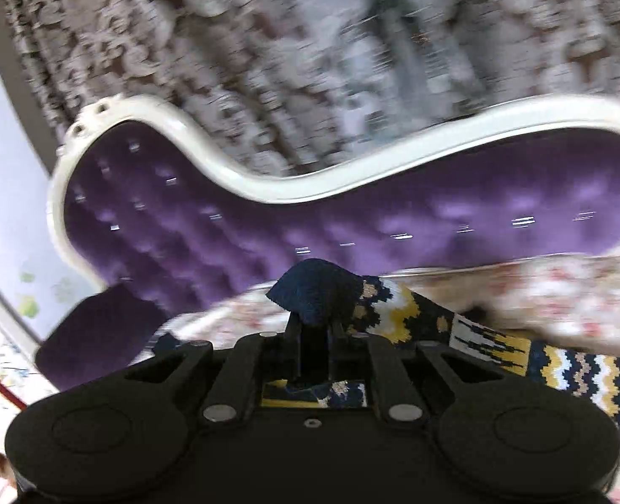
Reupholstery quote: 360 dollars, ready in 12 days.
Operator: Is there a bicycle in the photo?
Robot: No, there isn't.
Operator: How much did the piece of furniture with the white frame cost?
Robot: The photo can't tell me what it cost.
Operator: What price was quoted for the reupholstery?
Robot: 360 dollars
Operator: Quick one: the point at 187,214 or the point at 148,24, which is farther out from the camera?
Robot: The point at 187,214
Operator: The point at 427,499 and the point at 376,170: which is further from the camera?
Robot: The point at 376,170
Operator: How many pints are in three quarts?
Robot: Six pints
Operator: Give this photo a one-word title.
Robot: Tufted
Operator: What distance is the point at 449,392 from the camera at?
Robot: 0.061 metres
